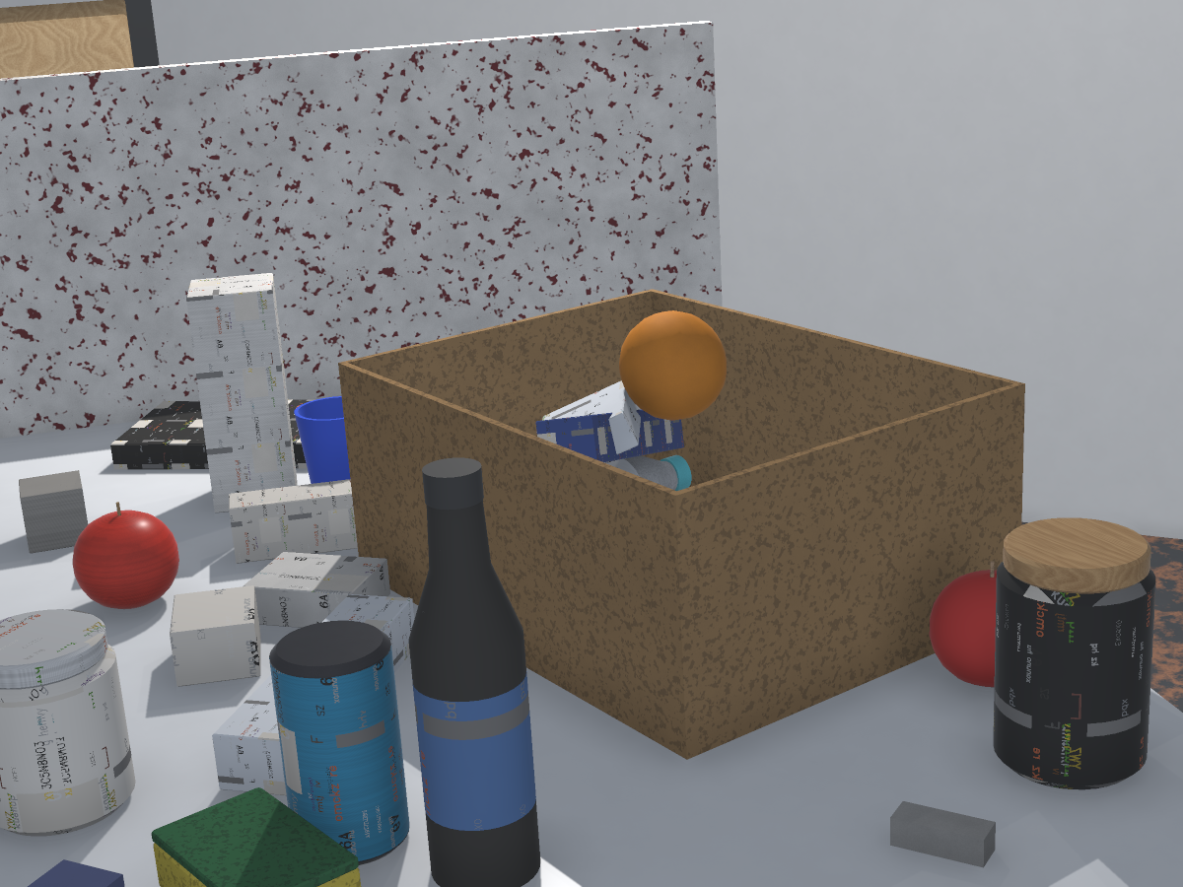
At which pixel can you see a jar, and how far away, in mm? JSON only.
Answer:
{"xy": [1074, 652], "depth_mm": 964}

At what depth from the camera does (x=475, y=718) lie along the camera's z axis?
89.4 centimetres

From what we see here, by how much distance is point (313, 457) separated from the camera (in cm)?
145.6

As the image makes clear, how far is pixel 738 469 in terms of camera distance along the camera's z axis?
1.428 metres

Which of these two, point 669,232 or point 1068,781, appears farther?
point 669,232

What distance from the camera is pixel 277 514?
1.389 metres

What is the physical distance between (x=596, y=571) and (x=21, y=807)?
36.4 cm

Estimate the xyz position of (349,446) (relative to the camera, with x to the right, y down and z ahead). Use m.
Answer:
(-0.184, 0.003, 1.327)

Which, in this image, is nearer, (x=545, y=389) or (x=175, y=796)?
(x=175, y=796)

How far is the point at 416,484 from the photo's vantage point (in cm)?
125.3

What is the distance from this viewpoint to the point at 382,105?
1746 mm

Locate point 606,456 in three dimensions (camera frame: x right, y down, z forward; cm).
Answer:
(1.1, 1.0, 125.4)

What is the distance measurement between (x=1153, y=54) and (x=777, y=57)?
765 mm

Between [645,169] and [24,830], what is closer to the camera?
[24,830]

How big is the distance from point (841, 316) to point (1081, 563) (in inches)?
113.51

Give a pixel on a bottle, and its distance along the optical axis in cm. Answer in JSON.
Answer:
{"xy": [471, 697], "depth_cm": 89.0}

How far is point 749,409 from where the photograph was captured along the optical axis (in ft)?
4.588

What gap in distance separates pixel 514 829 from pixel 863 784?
22.0 cm

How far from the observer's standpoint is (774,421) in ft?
4.518
